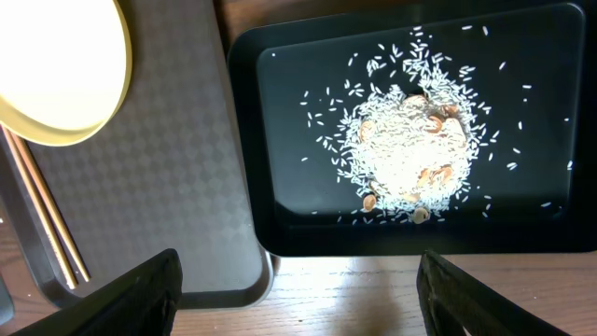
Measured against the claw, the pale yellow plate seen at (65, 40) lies left.
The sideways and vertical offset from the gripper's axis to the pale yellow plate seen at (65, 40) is 0.218 m left and 0.062 m up.
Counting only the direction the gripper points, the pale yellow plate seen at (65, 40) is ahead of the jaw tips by 0.231 m.
